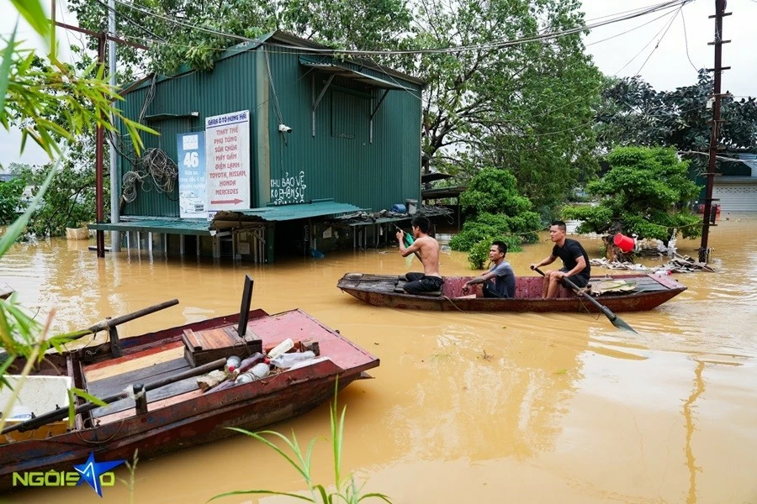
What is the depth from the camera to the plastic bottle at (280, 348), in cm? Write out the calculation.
Edges: (268, 358), (292, 340)
Physical size across the view ≈ 29.6 cm
Size in pixels = √((292 - 268)² + (358 - 340)²) = 30 px
Focal length ≈ 540 px
Depth = focal length · physical size / size in pixels = 540 · 29.6 / 30 = 532.8 cm
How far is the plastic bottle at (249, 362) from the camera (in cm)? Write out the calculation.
Edges: (237, 373), (265, 355)
Physical size across the view ≈ 30.8 cm
Size in pixels = √((265 - 237)² + (373 - 355)²) = 33 px
Depth = focal length · physical size / size in pixels = 540 · 30.8 / 33 = 504.0 cm
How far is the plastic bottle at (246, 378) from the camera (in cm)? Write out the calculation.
Edges: (234, 382), (254, 375)
Physical size across the view ≈ 18.7 cm
Size in pixels = √((254 - 234)² + (382 - 375)²) = 21 px
Depth = focal length · physical size / size in pixels = 540 · 18.7 / 21 = 480.9 cm
